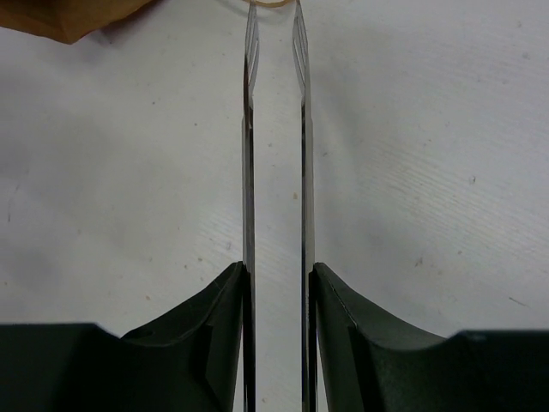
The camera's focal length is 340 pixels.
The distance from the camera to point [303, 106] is 10.1 inches.
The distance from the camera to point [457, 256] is 8.9 inches.
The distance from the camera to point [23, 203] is 13.6 inches.
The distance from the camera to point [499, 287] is 8.6 inches.
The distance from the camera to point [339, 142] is 9.9 inches.
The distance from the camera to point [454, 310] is 8.9 inches.
